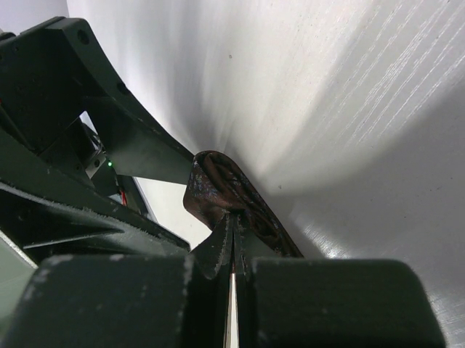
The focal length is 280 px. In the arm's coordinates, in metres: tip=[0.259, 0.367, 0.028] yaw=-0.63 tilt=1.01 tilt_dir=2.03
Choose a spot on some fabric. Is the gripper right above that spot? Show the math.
Fabric: pixel (219, 190)
Going straight down, the gripper lands at: (259, 199)
Offset right in the picture: about -0.006 m
Offset up in the picture: about 0.012 m
Picture right, in the arm's axes = (cos(yaw), sin(yaw)) = (cos(-0.63), sin(-0.63)) = (0.808, -0.589)
Picture up, in the arm's axes = (-sin(yaw), cos(yaw)) = (0.589, 0.808)
Move = offset right * picture right + offset up * picture up = -0.006 * (0.808, -0.589) + 0.012 * (0.589, 0.808) = (0.002, 0.013) m
Goal = tip + move = (0.259, 0.367) + (0.002, 0.013) = (0.261, 0.380) m
Distance to move = sqrt(0.002^2 + 0.013^2) = 0.013 m
Lined up (within 0.02 m)? 0.013 < 0.02, so yes
